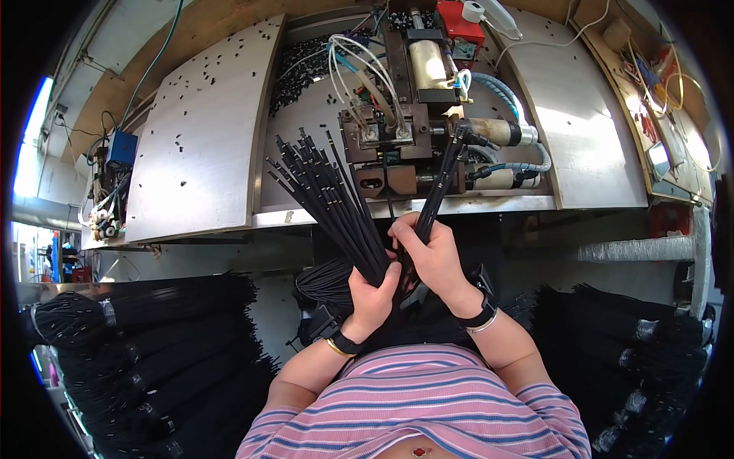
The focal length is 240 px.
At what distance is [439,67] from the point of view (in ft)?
0.841

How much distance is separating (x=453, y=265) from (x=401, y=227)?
79 mm

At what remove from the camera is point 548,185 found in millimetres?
339

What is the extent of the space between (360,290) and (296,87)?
19.22 inches

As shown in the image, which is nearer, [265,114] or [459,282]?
[459,282]

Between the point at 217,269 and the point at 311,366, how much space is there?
1.057m

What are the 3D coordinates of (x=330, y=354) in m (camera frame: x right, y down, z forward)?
(-0.069, 0.194, 0.341)

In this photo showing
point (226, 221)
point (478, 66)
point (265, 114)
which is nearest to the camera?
point (226, 221)

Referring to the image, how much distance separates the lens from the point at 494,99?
0.416m

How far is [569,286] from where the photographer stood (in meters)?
0.916

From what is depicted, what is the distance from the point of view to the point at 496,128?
246 mm

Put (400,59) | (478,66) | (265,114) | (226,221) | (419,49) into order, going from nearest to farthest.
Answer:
1. (419,49)
2. (400,59)
3. (226,221)
4. (265,114)
5. (478,66)

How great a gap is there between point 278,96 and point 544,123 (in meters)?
0.581

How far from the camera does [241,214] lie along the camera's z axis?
337 millimetres

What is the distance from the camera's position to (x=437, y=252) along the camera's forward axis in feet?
0.884

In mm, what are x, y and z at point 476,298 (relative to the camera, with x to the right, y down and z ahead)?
(136, 84, 279)

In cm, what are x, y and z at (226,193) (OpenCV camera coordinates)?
(-25.3, -7.1, 34.6)

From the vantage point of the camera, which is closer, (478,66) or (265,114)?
(265,114)

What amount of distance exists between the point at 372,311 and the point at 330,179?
18.4 cm

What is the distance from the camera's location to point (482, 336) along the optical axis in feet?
0.970

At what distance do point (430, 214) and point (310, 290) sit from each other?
0.331 m

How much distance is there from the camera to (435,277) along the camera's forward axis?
0.882 feet

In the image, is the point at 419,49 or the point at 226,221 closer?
the point at 419,49
